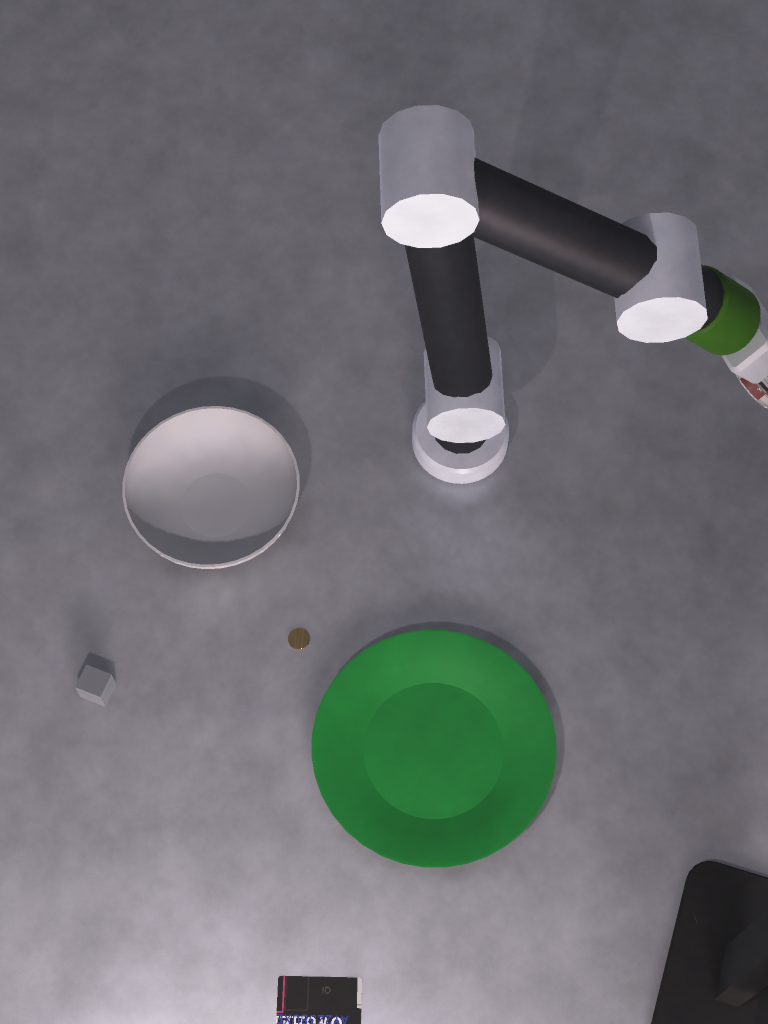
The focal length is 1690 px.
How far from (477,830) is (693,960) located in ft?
0.838

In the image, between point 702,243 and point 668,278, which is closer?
point 668,278

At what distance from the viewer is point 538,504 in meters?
1.944

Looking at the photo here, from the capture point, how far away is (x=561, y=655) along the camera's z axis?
1870mm

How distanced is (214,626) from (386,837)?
0.308 meters

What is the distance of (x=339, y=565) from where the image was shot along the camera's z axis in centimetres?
191.4

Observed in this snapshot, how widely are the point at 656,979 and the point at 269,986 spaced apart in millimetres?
396

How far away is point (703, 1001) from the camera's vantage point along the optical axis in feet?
5.611

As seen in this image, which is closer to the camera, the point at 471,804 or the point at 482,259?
the point at 471,804

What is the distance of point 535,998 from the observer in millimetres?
1722

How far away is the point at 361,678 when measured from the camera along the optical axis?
1844 millimetres

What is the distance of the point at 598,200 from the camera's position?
2.111 meters

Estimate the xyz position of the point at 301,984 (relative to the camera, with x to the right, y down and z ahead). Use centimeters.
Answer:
(-8.4, 48.3, 172.7)

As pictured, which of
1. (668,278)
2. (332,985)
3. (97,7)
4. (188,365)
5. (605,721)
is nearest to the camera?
(668,278)

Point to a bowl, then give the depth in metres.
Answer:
(211, 487), 1.949 metres

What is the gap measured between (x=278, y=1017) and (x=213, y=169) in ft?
3.407

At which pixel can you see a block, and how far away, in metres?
[95,685], 1.821 metres

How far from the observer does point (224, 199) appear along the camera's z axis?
211.4 centimetres

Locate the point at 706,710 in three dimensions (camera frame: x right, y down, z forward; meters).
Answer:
(0.352, 0.217, 1.844)
